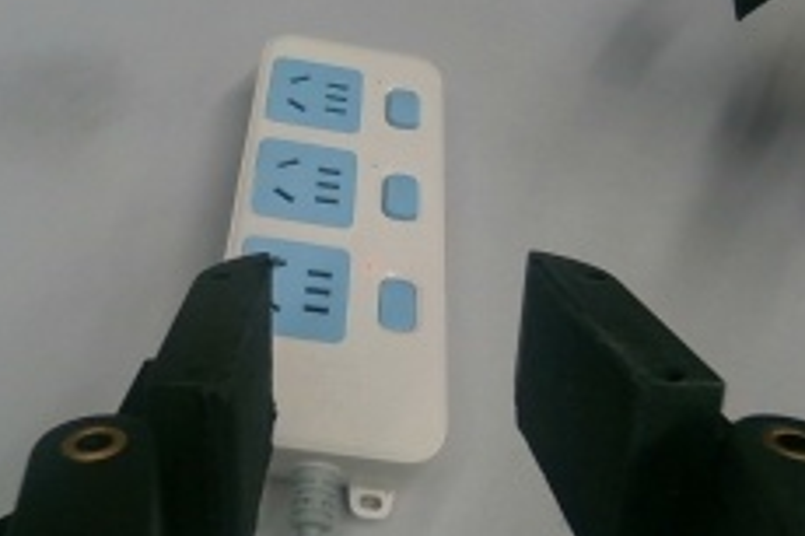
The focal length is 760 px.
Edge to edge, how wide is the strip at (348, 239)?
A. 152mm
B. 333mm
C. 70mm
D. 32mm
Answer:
C
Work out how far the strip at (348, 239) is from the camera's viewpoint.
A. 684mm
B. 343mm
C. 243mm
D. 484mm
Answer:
C
